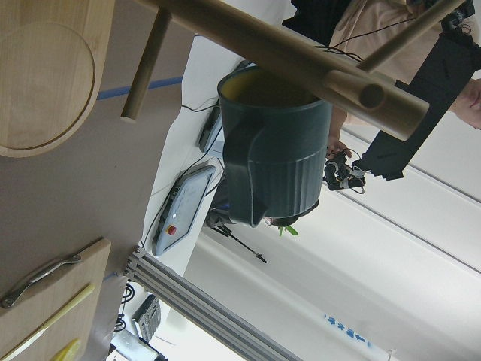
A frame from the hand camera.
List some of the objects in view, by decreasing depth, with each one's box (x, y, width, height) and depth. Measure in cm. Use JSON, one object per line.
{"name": "aluminum profile beam", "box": [124, 248, 177, 113], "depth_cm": 65.7}
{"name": "yellow utensil", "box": [0, 284, 95, 77], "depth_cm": 58.5}
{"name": "round wooden tray", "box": [0, 0, 113, 157], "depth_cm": 31.1}

